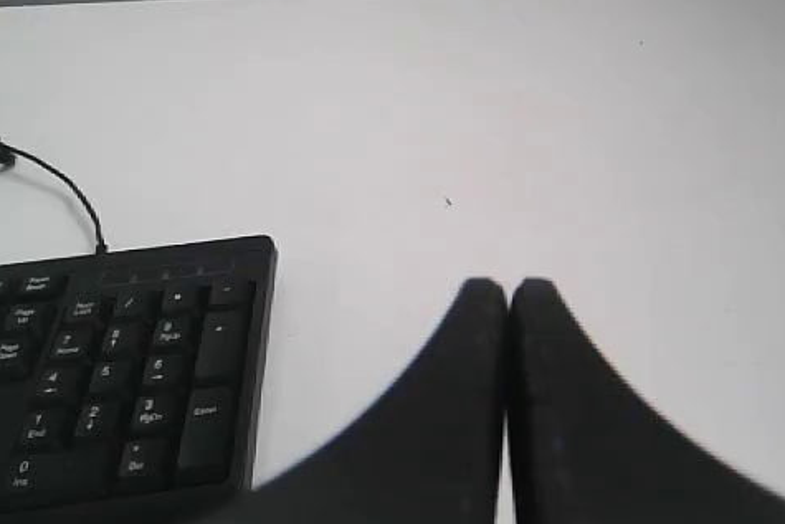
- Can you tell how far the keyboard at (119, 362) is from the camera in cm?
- Approximately 29.9 centimeters
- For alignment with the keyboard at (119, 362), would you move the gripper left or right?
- Left
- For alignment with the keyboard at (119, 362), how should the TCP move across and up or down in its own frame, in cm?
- Left 13.7 centimeters, down 10.3 centimeters
